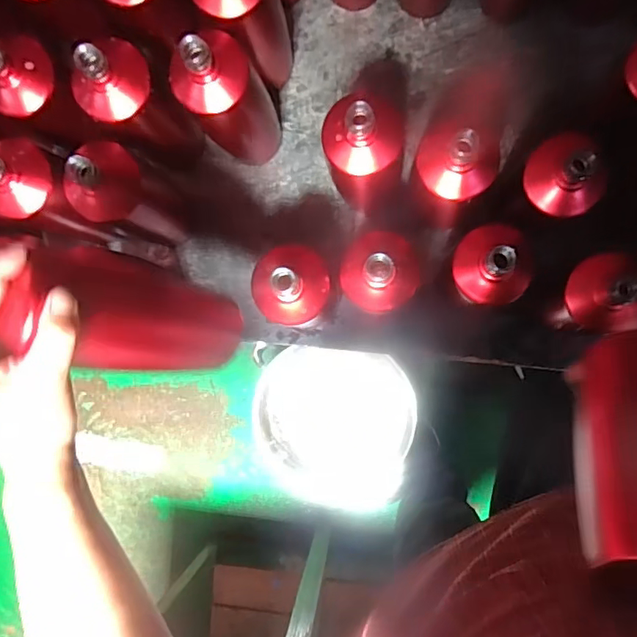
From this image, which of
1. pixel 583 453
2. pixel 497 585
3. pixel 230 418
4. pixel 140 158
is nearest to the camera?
pixel 583 453

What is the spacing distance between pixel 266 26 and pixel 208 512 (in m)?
1.060

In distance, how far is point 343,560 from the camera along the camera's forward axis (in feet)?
3.935

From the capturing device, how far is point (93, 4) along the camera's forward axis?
57.0 cm

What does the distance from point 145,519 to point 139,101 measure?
1.059 metres

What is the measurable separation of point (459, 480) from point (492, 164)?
67.2cm

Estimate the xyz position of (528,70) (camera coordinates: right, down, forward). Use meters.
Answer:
(0.263, -0.305, 0.643)

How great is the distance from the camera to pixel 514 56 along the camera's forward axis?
64.2cm

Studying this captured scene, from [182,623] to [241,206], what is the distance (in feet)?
3.596

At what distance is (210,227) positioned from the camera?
68.8 cm

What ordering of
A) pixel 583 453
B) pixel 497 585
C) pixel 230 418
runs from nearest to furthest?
pixel 583 453 < pixel 497 585 < pixel 230 418

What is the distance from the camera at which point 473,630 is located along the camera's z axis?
0.391m

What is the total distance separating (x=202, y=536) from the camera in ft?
4.008

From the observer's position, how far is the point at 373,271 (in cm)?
48.1

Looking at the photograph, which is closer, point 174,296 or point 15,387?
point 15,387

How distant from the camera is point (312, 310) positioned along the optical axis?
1.677 feet

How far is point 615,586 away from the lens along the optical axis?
37.4cm

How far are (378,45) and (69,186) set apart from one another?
0.410 meters

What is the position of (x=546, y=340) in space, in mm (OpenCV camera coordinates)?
(298, 30, 631)

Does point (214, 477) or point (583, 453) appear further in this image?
point (214, 477)

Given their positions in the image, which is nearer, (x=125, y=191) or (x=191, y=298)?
(x=191, y=298)

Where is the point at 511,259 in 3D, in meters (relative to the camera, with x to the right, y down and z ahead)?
(0.176, -0.052, 0.452)

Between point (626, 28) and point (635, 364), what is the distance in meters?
0.459
